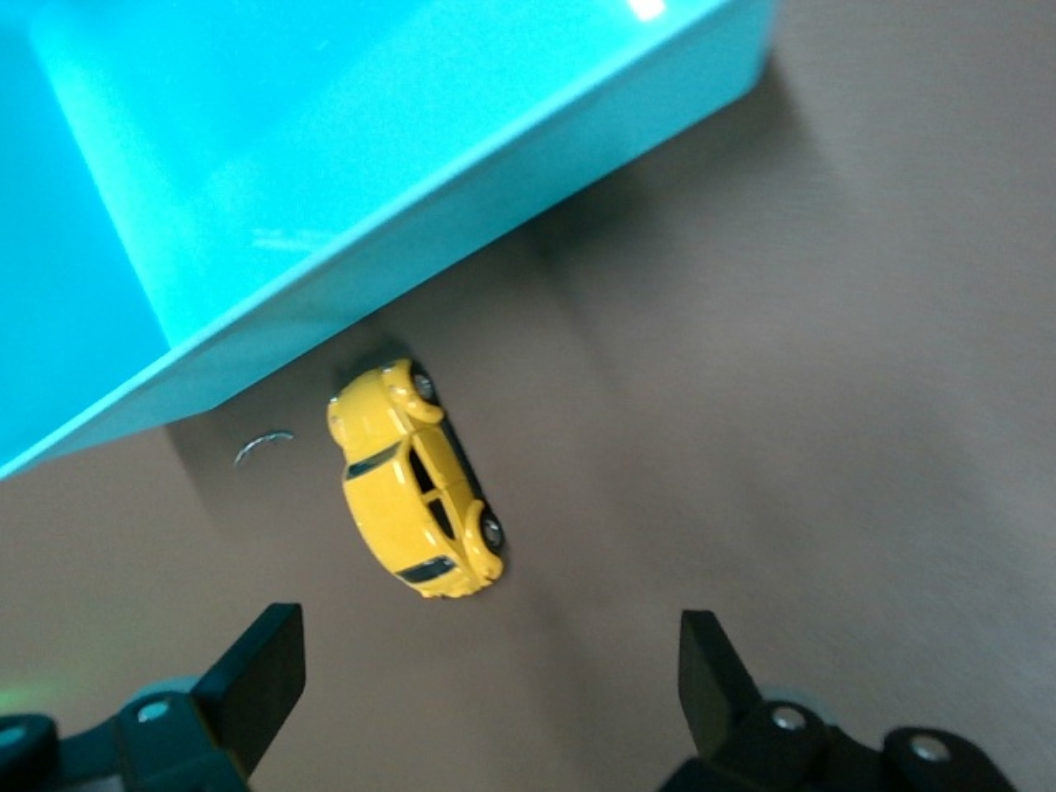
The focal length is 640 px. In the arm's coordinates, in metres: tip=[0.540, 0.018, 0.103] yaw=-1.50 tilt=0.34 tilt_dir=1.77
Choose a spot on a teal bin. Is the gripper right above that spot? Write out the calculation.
Teal bin: pixel (233, 174)
Going straight down, the gripper lands at: (597, 515)
Error right in the picture ≈ -0.176 m
Error up in the picture ≈ 0.155 m
Picture right, in the arm's axes = (cos(yaw), sin(yaw)) = (cos(-1.50), sin(-1.50)) = (0.071, -0.997)
Picture up, in the arm's axes = (-sin(yaw), cos(yaw)) = (0.997, 0.071)
Move = error right × picture right + error up × picture up = -0.176 × (0.071, -0.997) + 0.155 × (0.997, 0.071) = (0.142, 0.186) m
Target = tip + move = (0.540, 0.018) + (0.142, 0.186) = (0.682, 0.204) m
Distance to move = √(0.142² + 0.186²) = 0.234 m
Lined up (within 0.02 m)? 0.234 ≥ 0.02, so no
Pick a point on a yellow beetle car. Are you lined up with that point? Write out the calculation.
Yellow beetle car: pixel (423, 518)
Going straight down, the gripper lands at: (597, 515)
Error right in the picture ≈ -0.062 m
Error up in the picture ≈ 0.004 m
Picture right, in the arm's axes = (cos(yaw), sin(yaw)) = (cos(-1.50), sin(-1.50)) = (0.071, -0.997)
Picture up, in the arm's axes = (-sin(yaw), cos(yaw)) = (0.997, 0.071)
Move = error right × picture right + error up × picture up = -0.062 × (0.071, -0.997) + 0.004 × (0.997, 0.071) = (0.000, 0.062) m
Target = tip + move = (0.540, 0.018) + (0.000, 0.062) = (0.540, 0.080) m
Distance to move = √(0.000² + 0.062²) = 0.062 m
Lined up (within 0.02 m)? 0.062 ≥ 0.02, so no
